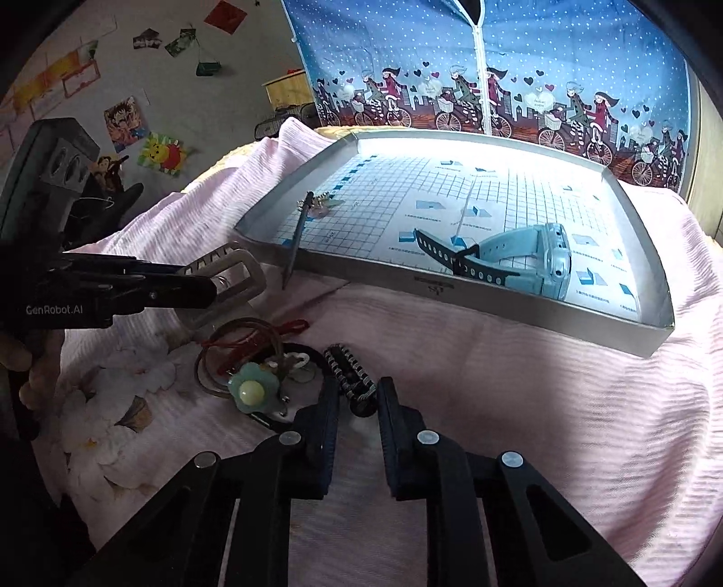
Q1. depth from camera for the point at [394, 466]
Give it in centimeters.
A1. 7.1 cm.

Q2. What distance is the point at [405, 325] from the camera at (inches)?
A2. 6.3 in.

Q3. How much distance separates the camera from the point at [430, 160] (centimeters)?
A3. 28.9 cm.

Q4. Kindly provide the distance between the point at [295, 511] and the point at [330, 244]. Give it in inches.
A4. 7.7 in.

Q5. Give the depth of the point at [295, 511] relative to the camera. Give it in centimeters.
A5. 8.9 cm.

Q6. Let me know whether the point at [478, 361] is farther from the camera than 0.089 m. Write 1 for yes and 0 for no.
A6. 1

